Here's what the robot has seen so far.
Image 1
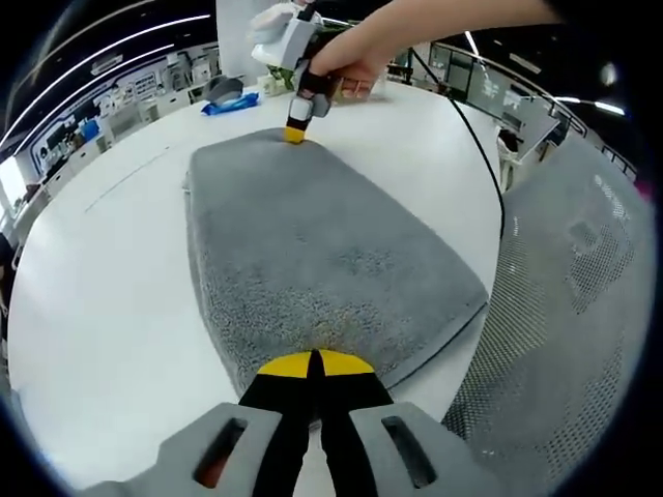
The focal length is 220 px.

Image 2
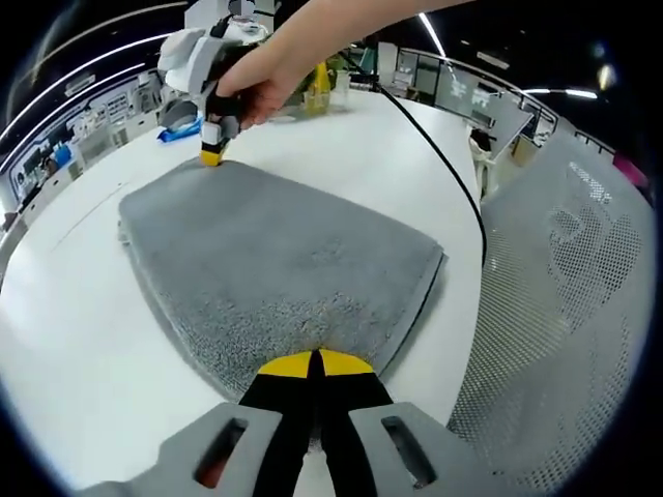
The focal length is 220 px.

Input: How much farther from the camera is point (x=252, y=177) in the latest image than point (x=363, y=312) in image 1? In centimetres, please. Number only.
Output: 10.3
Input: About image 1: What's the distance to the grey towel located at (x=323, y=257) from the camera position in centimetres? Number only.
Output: 14.6
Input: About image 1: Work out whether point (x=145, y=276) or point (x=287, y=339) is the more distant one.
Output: point (x=145, y=276)
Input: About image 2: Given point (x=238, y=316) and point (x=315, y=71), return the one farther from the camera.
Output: point (x=315, y=71)
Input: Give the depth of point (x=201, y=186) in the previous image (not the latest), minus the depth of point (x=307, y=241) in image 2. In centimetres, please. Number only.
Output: 4.1
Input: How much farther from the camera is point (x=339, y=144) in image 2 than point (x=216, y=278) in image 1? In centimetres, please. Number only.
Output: 23.0
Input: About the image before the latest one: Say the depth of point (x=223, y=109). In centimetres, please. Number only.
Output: 48.8
